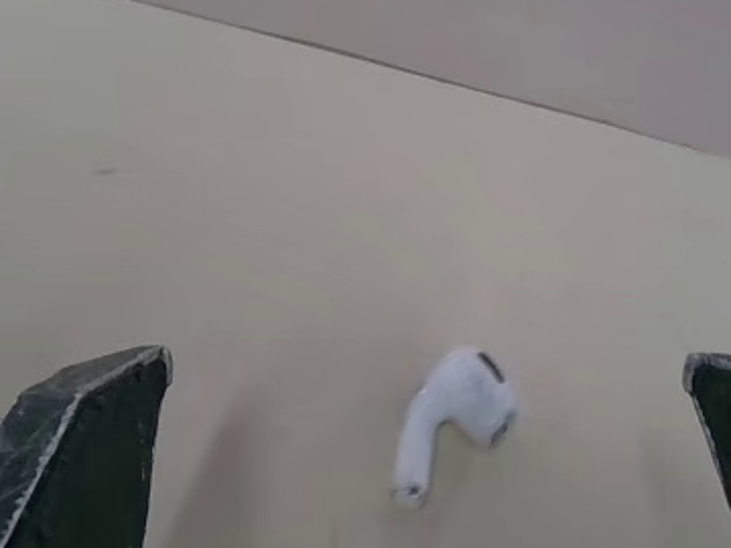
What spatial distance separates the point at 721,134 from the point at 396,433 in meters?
0.128

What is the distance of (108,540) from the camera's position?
7.7cm

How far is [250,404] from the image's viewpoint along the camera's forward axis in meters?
0.130

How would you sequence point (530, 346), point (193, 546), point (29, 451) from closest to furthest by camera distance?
point (29, 451), point (193, 546), point (530, 346)

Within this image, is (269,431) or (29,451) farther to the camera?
(269,431)

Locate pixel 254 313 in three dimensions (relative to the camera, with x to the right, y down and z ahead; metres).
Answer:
(-0.020, 0.007, 0.142)

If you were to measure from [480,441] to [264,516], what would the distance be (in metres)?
0.037

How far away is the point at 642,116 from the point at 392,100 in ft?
0.213

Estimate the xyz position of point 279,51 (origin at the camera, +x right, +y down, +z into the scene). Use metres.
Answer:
(-0.022, -0.055, 0.200)

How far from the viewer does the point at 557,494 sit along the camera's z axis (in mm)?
124

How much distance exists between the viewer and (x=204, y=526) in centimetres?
11.6

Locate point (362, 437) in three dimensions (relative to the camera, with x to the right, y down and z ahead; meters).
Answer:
(0.000, 0.027, 0.128)

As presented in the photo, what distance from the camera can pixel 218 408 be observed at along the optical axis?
12.9 centimetres

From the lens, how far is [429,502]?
0.122 m

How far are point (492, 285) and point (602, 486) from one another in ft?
0.147

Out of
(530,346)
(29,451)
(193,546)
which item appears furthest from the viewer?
(530,346)

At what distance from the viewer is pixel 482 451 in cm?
12.8

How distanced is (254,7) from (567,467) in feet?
0.479

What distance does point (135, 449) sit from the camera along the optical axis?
0.290ft

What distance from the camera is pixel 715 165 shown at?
0.192 meters

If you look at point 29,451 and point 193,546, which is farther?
point 193,546

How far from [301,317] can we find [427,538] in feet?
0.149
